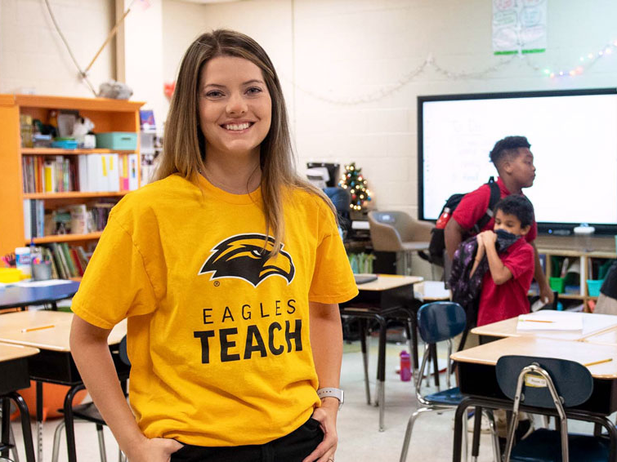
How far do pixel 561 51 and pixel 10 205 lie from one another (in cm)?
466

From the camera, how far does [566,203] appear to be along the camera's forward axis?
6.92 m

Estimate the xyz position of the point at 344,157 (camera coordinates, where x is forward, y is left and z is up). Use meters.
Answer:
(8.23, -0.36, 0.73)

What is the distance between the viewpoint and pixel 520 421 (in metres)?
3.96

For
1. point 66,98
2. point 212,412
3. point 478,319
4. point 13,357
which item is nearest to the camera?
point 212,412

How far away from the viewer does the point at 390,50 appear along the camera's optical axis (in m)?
7.90

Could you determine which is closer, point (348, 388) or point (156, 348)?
point (156, 348)

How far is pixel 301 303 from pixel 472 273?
2.65 metres

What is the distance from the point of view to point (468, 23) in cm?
746

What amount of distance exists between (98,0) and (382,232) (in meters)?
3.28

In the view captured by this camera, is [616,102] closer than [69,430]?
No

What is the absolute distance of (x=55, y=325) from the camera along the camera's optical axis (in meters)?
3.58

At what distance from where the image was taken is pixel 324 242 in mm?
1594

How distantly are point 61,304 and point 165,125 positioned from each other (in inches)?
183

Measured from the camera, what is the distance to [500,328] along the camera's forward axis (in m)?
3.47

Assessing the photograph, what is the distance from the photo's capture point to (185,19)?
28.5 feet

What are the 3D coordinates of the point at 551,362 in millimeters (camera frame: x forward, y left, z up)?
(2658, -776, -422)

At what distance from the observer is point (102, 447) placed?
135 inches

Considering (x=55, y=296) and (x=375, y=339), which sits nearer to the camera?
(x=55, y=296)

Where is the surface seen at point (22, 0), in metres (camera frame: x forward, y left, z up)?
(6.80, 2.34, 1.89)

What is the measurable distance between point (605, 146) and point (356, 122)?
245 centimetres

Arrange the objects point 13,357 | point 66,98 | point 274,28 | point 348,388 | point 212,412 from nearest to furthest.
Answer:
point 212,412 → point 13,357 → point 348,388 → point 66,98 → point 274,28

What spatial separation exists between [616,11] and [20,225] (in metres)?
5.02
